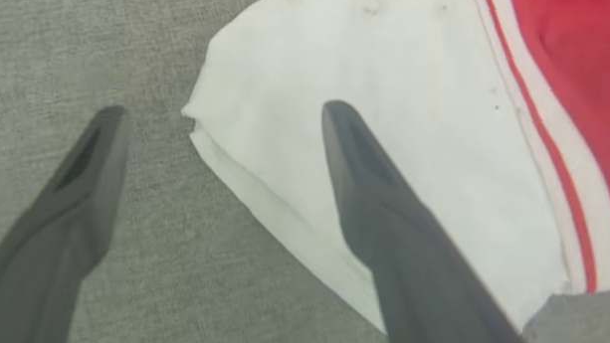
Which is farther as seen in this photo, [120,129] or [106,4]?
[106,4]

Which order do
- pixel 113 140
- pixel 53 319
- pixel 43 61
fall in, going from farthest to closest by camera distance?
pixel 43 61 → pixel 113 140 → pixel 53 319

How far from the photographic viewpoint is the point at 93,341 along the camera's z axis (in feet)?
0.491

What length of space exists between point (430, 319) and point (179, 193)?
104mm

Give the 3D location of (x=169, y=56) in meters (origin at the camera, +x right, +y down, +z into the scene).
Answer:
(-0.046, -0.039, 0.159)

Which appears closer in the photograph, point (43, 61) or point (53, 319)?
point (53, 319)

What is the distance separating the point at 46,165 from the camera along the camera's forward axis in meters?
0.148

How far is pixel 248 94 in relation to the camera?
0.521 ft

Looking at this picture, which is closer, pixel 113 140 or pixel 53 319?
pixel 53 319

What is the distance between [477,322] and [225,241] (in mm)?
102

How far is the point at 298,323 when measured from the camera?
0.163 metres

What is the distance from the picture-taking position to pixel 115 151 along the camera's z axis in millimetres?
87

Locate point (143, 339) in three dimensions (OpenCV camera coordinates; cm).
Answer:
(-4.9, 5.1, 15.3)

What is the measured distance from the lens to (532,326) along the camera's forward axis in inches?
7.12

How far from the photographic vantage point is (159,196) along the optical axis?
15.5 cm

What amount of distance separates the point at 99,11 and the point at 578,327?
0.648 feet

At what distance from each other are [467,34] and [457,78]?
0.016 m

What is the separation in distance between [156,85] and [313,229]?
7.0cm

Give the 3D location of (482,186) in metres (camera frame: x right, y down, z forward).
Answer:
(0.057, 0.004, 0.167)

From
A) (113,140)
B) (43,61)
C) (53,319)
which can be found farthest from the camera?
(43,61)

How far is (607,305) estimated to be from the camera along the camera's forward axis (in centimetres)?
18.8

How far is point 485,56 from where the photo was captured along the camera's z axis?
168 millimetres
